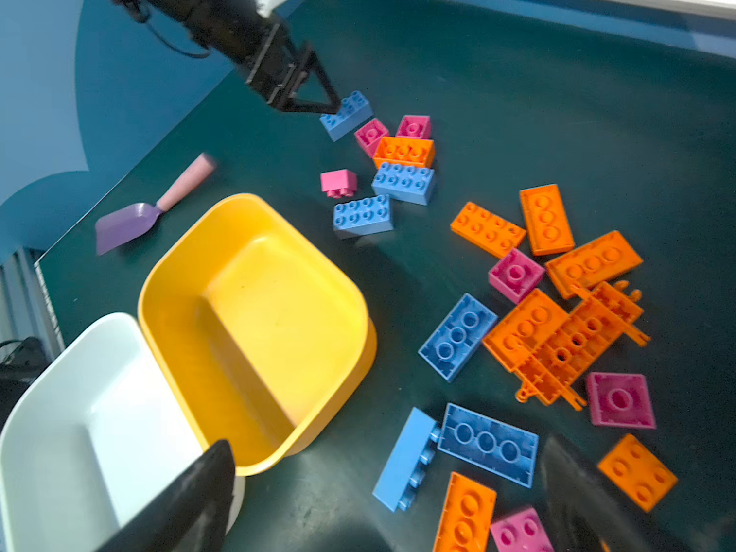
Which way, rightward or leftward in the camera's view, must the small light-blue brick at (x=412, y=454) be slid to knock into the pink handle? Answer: Leftward
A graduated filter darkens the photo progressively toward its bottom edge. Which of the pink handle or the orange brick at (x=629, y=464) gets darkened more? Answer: The orange brick
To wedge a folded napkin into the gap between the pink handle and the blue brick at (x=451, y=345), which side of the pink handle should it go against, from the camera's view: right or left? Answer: Right
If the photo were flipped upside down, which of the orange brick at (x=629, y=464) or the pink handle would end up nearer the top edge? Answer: The orange brick
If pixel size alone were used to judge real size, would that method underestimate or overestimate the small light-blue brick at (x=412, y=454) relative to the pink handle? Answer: Overestimate
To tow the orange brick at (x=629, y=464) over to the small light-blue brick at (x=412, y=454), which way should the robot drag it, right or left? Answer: Left
